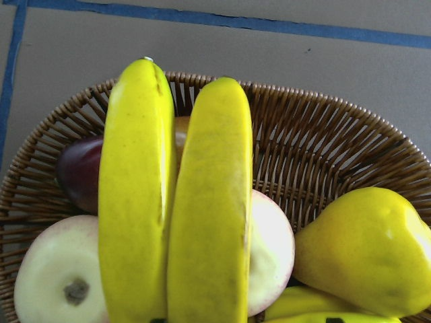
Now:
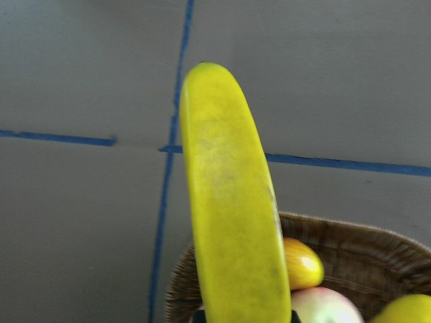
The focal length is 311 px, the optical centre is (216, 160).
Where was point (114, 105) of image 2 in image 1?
out of view
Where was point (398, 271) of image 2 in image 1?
[337, 166]
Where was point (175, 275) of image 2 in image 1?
[8, 181]
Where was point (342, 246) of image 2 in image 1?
[269, 135]
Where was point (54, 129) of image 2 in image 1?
out of view
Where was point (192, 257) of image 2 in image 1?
[42, 151]
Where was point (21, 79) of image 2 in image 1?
out of view
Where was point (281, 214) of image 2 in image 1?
[181, 78]
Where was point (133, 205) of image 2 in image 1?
out of view
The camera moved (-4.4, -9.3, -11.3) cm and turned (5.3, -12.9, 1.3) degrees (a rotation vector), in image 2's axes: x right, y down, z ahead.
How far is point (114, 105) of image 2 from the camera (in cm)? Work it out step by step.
Same point in image 1: out of view, so can't triangulate
Estimated depth ~ 45.3 cm
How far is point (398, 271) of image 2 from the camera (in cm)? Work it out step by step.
Same point in image 1: (337, 166)
Lens distortion: small
Without the rotation = (337, 166) rotated by (-5.3, 12.9, -1.3) degrees = (429, 194)
Shift in y = 194 - 271 = -77 px
Pixels from centre = 194 - 160 = 34 px
Depth = (focal length * move down - pixels from centre * move ahead) / shift = (311 * (-9.3) - 34 * (-11.3)) / (-77) = (-2892.3 - (-384.2)) / (-77) = -2508.1 / (-77) = 32.6 cm
